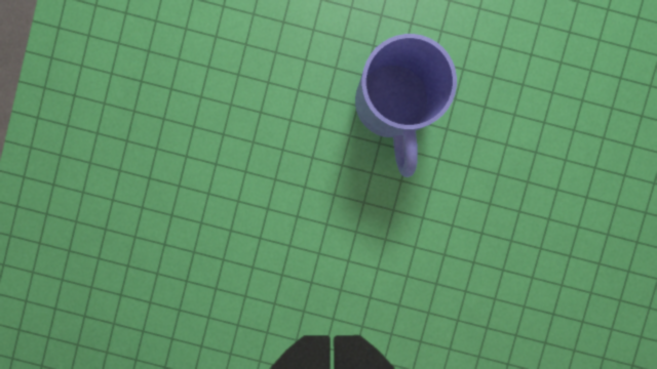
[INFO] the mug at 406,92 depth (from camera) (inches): 15.8
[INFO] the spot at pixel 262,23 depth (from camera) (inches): 15.8
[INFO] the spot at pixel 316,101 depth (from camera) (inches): 15.9
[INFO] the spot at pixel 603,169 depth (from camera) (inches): 16.0
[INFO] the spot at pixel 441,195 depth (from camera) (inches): 16.1
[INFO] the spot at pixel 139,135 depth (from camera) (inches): 16.0
